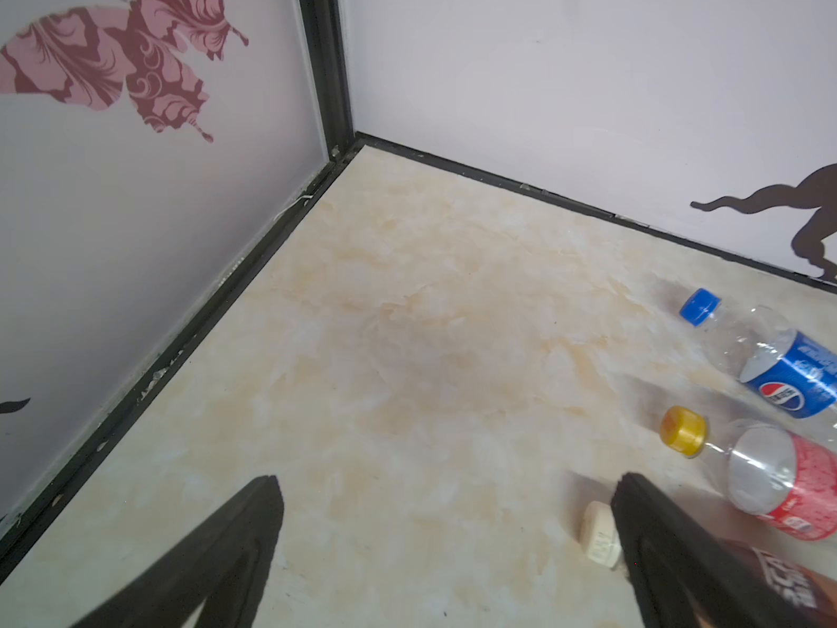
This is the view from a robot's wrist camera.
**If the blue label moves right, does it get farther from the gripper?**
Yes

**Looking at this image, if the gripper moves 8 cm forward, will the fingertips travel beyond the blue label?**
No

